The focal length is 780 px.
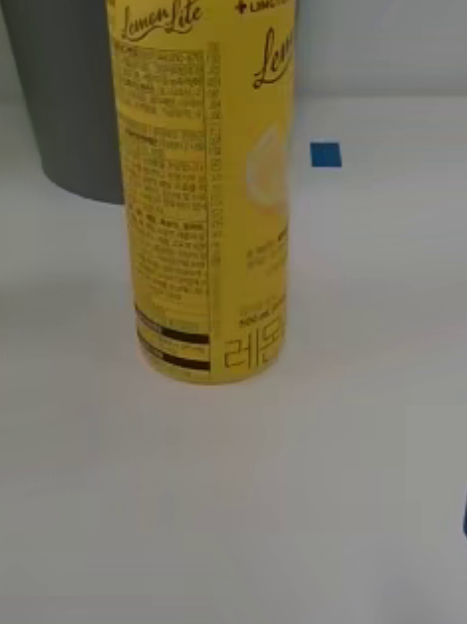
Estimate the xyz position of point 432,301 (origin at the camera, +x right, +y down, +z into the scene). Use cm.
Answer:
(9.2, -0.5, 37.0)

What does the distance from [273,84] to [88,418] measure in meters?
0.14

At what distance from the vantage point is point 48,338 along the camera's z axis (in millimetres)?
347

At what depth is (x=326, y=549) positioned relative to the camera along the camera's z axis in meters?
0.26

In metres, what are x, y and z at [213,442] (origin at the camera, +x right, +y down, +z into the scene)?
(-0.008, 0.049, 0.296)

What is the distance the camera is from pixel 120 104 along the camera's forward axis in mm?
266

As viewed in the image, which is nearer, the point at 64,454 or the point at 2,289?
the point at 64,454

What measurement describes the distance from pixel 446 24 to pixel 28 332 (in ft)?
1.25

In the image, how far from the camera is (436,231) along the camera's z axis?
1.386 feet

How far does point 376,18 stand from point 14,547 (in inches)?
17.38

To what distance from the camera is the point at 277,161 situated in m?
0.27

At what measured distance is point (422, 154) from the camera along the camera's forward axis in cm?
49.9

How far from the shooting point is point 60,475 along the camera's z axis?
28.1 centimetres

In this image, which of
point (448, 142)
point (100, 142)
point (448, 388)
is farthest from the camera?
point (448, 142)

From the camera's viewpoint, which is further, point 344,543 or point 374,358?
point 374,358

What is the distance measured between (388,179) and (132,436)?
251 millimetres

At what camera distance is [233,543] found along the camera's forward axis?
0.26 m

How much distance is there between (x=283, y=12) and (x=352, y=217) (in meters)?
0.20

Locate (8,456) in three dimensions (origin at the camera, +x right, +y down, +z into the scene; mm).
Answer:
(-84, 54, 289)

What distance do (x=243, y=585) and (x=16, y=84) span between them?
0.44m

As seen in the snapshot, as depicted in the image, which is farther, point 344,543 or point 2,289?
point 2,289

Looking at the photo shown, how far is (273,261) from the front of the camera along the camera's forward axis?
297 millimetres

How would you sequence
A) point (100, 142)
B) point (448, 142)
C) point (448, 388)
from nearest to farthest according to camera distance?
point (448, 388) < point (100, 142) < point (448, 142)
